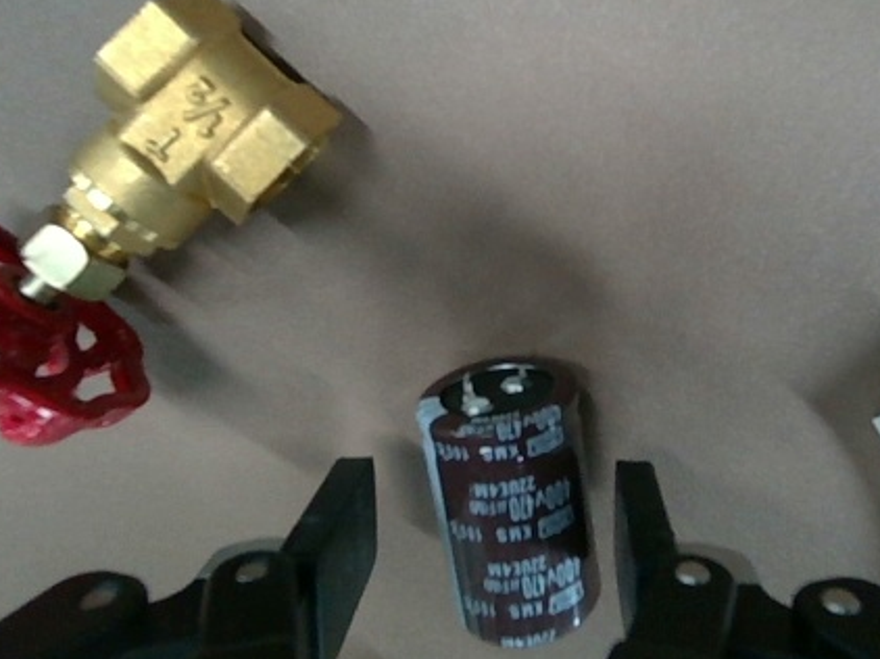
Q1. How wide does the dark electrolytic capacitor measure in mm? A rough figure will do.
A1. About 28 millimetres

Q2. what length is the dark electrolytic capacitor
Use mm. A rough figure will do.
A2. About 52 millimetres

